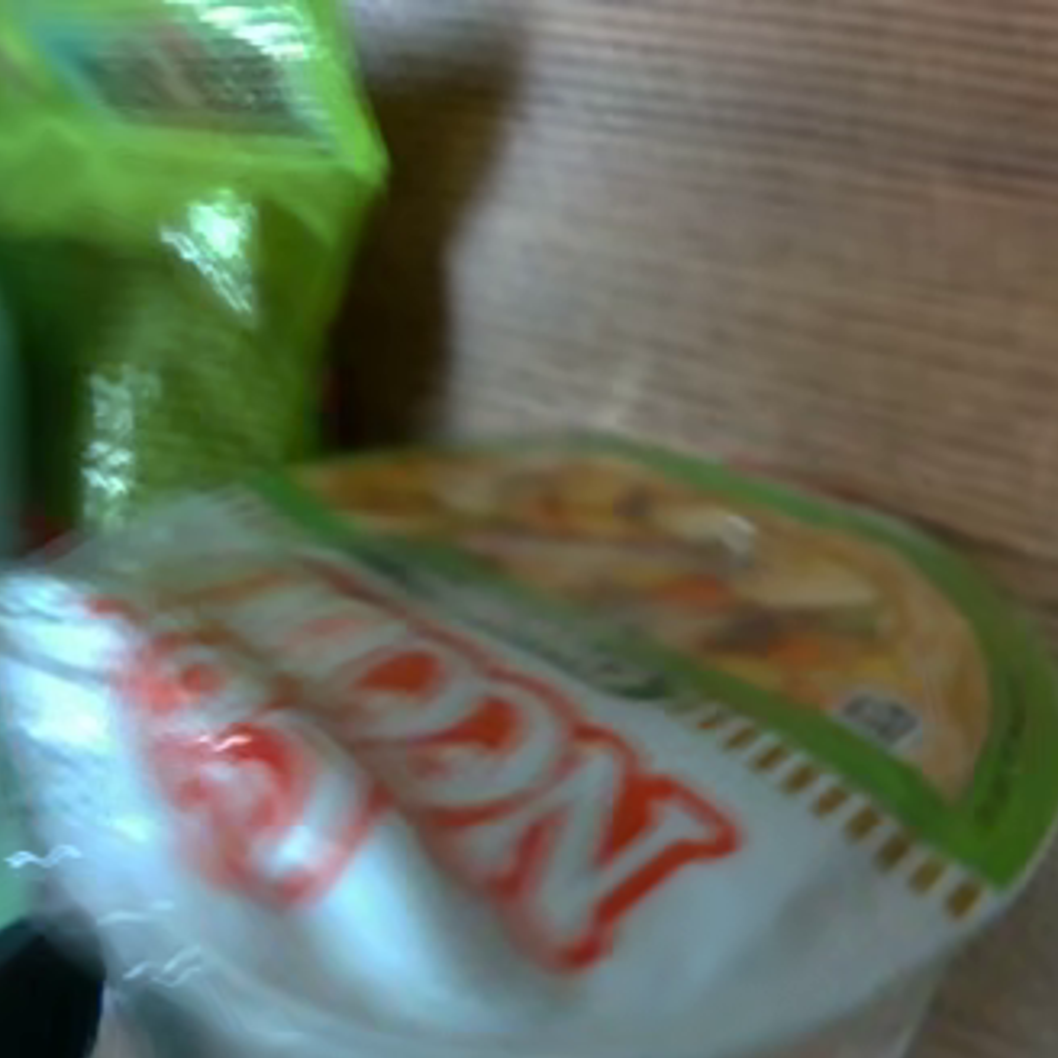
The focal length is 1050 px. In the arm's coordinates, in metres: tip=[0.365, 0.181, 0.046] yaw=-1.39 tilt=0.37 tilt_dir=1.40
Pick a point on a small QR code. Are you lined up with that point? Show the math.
Small QR code: pixel (875, 714)
Where the gripper would land: (747, 711)
Offset right in the picture ≈ 0.022 m
Offset up in the picture ≈ 0.024 m
Picture right, in the arm's axes = (cos(yaw), sin(yaw)) = (cos(-1.39), sin(-1.39)) = (0.180, -0.984)
Picture up, in the arm's axes = (-sin(yaw), cos(yaw)) = (0.984, 0.180)
Move = offset right × picture right + offset up × picture up = 0.022 × (0.180, -0.984) + 0.024 × (0.984, 0.180) = (0.028, -0.017) m
Target = tip + move = (0.365, 0.181) + (0.028, -0.017) = (0.393, 0.164) m
Length of the move = √(0.028² + (-0.017)²) = 0.033 m
Lined up (within 0.02 m)? 0.033 ≥ 0.02, so no
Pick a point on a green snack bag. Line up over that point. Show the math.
Green snack bag: pixel (143, 130)
Where the gripper would land: (747, 711)
Offset right in the picture ≈ -0.076 m
Offset up in the picture ≈ 0.076 m
Picture right, in the arm's axes = (cos(yaw), sin(yaw)) = (cos(-1.39), sin(-1.39)) = (0.180, -0.984)
Picture up, in the arm's axes = (-sin(yaw), cos(yaw)) = (0.984, 0.180)
Move = offset right × picture right + offset up × picture up = -0.076 × (0.180, -0.984) + 0.076 × (0.984, 0.180) = (0.061, 0.088) m
Target = tip + move = (0.365, 0.181) + (0.061, 0.088) = (0.426, 0.269) m
Length of the move = √(0.061² + 0.088²) = 0.107 m
Lined up before the move (within 0.02 m)? 0.107 ≥ 0.02, so no
